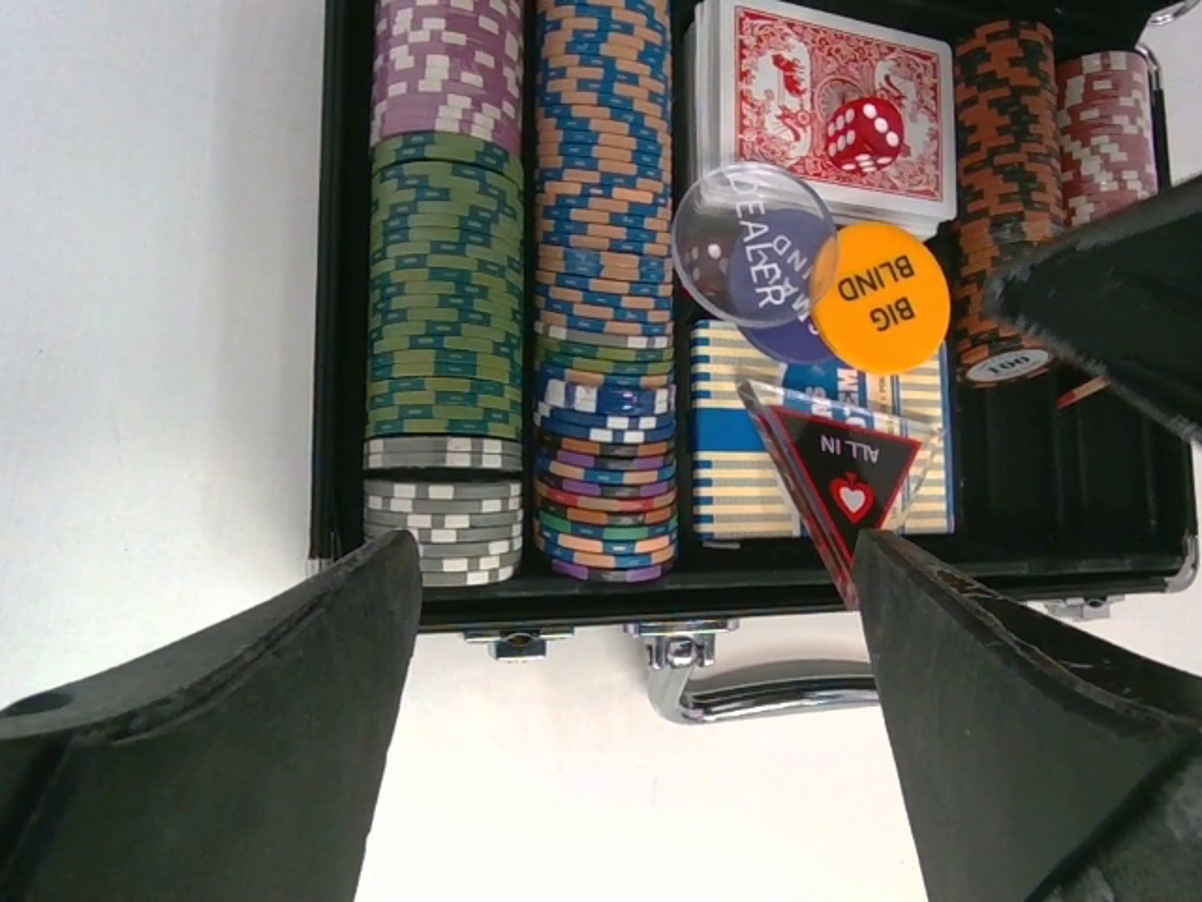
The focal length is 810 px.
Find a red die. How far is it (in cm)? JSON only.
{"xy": [866, 123], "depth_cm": 24.5}
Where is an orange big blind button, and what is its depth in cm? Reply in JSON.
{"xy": [883, 311], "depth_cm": 25.0}
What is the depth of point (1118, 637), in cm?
31.9
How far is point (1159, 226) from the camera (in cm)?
16.7
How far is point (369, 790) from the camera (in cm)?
12.2
